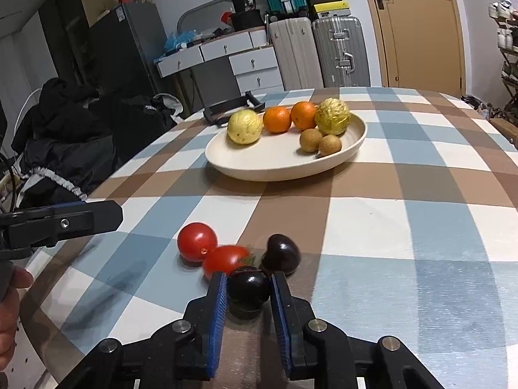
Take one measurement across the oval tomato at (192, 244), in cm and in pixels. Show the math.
True size ≈ 2.9 cm
Endpoints: (181, 255), (210, 227)
Size in pixels = √((210 − 181)² + (255 − 227)²) = 40 px
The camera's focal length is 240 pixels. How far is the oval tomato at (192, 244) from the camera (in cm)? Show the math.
Distance from the camera = focal length × true size ÷ size in pixels = 240 × 2.9 ÷ 40 = 17.4 cm
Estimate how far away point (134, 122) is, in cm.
73.8
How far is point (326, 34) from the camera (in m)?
1.215
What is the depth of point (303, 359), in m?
0.063
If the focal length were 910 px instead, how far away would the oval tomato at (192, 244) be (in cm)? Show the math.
Distance from the camera = focal length × true size ÷ size in pixels = 910 × 2.9 ÷ 40 = 66.0 cm
